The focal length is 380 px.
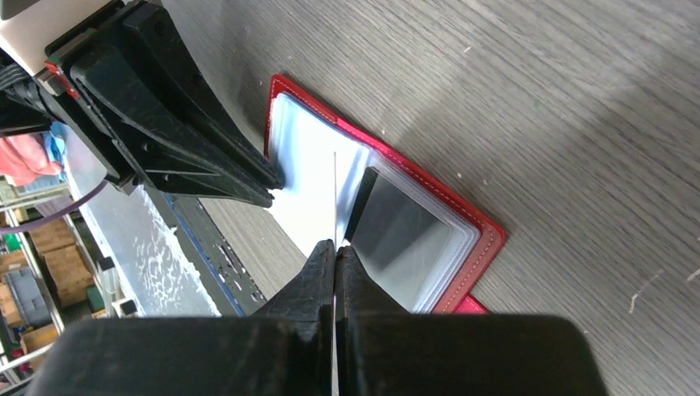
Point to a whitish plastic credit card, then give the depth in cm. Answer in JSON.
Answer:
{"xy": [335, 201], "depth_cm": 21.2}

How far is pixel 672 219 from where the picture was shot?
11.8 centimetres

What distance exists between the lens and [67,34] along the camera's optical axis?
0.181 metres

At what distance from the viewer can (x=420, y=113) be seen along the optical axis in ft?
0.561

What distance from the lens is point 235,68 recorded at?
0.263m

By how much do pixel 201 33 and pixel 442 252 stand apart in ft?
0.786

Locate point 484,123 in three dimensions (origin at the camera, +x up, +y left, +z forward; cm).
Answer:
(3.0, -5.4, 15.1)

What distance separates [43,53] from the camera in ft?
0.575

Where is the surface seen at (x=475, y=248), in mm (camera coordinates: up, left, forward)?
(-22, -54, 163)

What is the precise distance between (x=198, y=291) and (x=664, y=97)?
461mm

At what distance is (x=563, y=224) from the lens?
0.141 m

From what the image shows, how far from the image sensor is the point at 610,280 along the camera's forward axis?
0.136 metres

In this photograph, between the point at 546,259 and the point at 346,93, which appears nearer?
the point at 546,259

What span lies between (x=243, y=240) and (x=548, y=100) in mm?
269

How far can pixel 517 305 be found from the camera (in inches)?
6.46

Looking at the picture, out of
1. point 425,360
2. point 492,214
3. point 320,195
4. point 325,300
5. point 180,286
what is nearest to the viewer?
point 425,360

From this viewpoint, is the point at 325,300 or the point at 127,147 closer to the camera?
the point at 325,300

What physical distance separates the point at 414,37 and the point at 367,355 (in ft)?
0.509
